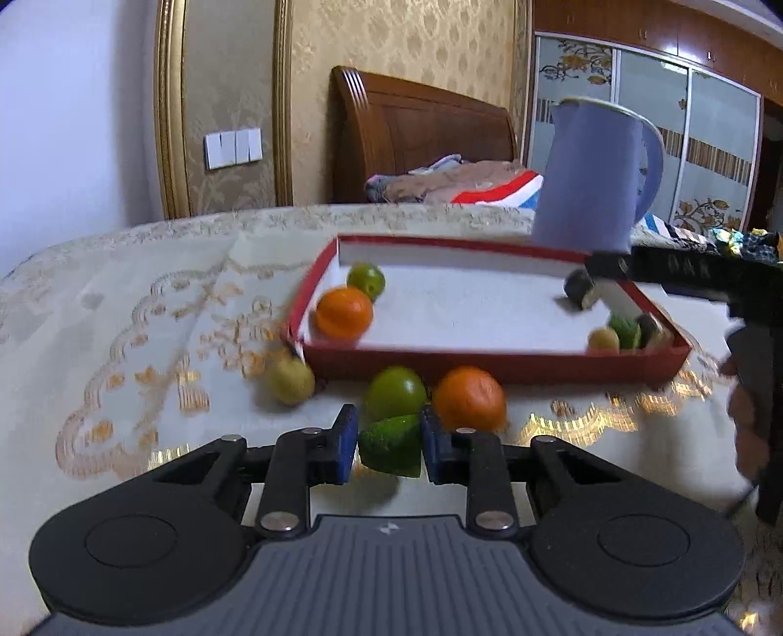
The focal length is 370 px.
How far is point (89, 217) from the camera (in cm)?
62.2
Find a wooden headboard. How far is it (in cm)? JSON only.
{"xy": [416, 126], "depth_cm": 135.7}
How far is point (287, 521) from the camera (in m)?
0.060
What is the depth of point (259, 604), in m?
0.039
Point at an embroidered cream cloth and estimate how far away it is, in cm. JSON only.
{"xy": [146, 317], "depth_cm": 29.2}
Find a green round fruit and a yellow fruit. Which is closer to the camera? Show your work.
Green round fruit: pixel (366, 279), depth ≈ 31.1 cm
Yellow fruit: pixel (291, 382), depth ≈ 20.9 cm
Depths: 20.9 < 31.1
Closer to the camera: yellow fruit
